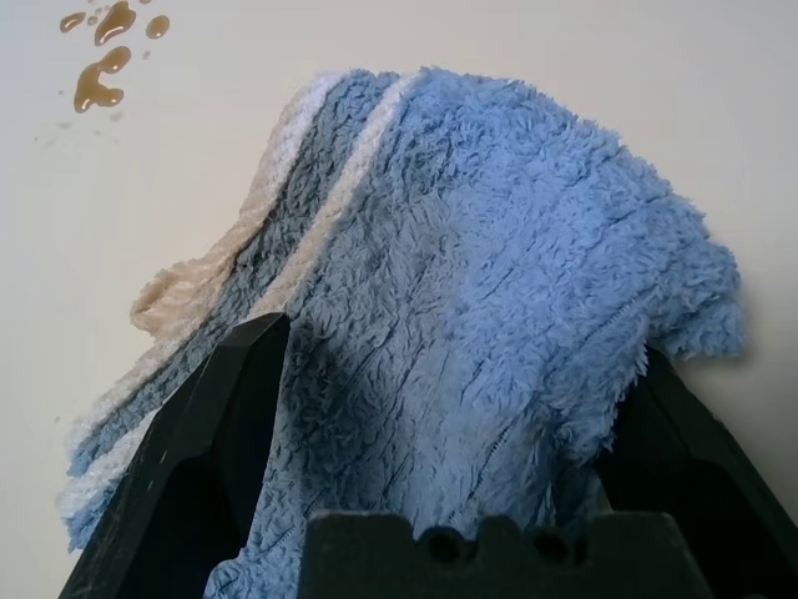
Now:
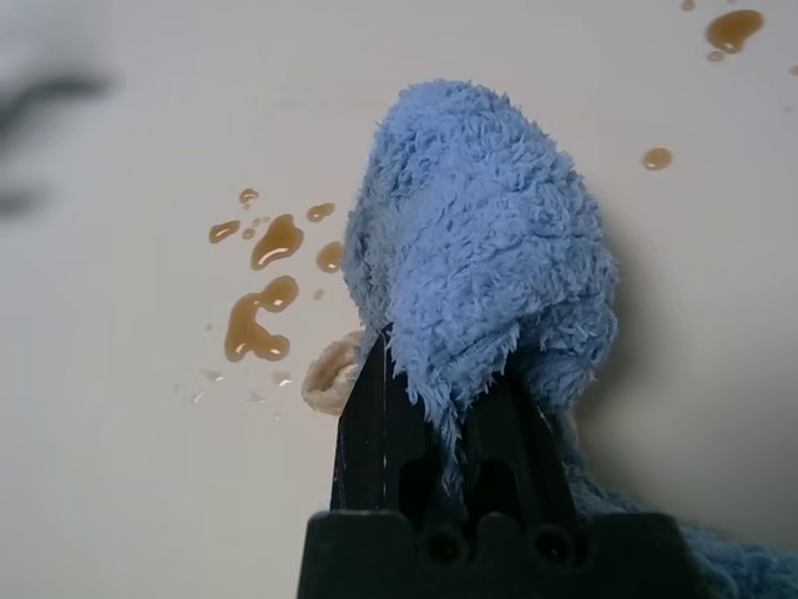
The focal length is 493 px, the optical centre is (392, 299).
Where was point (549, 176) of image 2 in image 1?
moved
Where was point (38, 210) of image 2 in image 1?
out of view
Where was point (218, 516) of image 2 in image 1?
[63, 249]
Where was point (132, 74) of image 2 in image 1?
out of view
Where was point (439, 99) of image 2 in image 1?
moved
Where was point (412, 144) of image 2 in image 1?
moved
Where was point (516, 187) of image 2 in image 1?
moved
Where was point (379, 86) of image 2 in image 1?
out of view
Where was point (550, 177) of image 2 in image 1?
moved
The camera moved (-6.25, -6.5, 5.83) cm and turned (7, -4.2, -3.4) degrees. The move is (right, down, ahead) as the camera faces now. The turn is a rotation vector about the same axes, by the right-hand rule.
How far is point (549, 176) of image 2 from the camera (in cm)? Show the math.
Same point in image 1: it moved, so can't triangulate
Estimated depth ≈ 9.3 cm
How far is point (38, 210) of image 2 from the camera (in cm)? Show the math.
Same point in image 1: out of view, so can't triangulate
Estimated depth ≈ 25.9 cm
